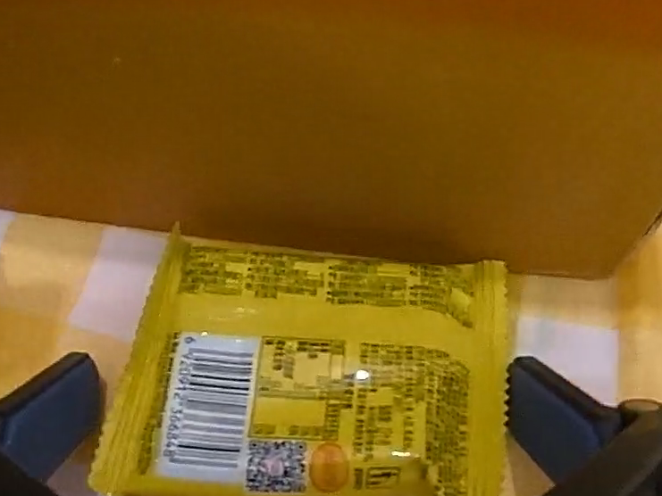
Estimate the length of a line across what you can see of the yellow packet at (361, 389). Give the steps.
Physical span ≈ 8.1 cm
Opposite edges: (131, 358), (504, 409)
Apparent span = √((504 - 131)² + (409 - 358)²) = 376 px
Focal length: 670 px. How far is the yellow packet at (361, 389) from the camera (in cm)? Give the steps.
Depth = focal length · physical span / apparent span = 670 · 8.1 / 376 = 14.4 cm
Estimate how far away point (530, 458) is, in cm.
13.8
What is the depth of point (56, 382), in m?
0.116
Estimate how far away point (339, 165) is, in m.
0.143
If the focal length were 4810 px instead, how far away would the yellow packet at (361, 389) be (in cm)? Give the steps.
Depth = focal length · physical span / apparent span = 4810 · 8.1 / 376 = 103.6 cm
